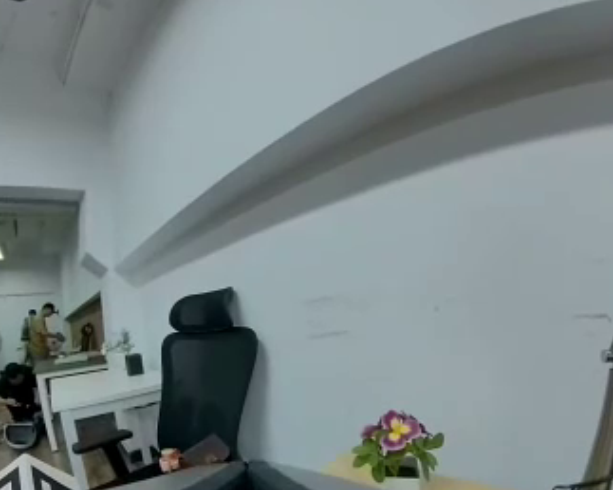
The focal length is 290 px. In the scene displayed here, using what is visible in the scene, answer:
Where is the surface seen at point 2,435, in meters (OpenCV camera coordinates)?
(-3.431, 1.971, 1.617)

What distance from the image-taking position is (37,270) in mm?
3830

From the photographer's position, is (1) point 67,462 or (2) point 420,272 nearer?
(2) point 420,272

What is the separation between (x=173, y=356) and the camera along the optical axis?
1085mm

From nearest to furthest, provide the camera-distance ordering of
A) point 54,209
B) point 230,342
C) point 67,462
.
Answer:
point 230,342
point 67,462
point 54,209

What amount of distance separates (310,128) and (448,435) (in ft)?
2.637

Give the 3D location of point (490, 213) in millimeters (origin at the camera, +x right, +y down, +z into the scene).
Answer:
(380, -79, 582)

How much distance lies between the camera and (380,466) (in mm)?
317

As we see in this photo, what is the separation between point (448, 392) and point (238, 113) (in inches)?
37.95

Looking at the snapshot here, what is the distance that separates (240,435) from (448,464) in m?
0.841

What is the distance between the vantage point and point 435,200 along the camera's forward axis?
0.660m

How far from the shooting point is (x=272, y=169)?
923mm

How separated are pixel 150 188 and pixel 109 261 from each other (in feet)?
3.038

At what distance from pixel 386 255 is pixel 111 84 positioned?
2.764 m

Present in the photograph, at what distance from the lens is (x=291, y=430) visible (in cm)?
83.8

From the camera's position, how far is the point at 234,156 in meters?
0.889

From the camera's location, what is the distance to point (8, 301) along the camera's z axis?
3.307 m

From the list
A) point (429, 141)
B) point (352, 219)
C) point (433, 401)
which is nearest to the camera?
point (433, 401)

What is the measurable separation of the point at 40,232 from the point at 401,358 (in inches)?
233.69

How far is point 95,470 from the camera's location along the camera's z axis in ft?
4.572

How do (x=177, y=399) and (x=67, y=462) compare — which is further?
(x=67, y=462)

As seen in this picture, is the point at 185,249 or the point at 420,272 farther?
the point at 185,249

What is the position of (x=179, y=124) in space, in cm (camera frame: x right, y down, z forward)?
(-52.4, -55.0, 118.2)
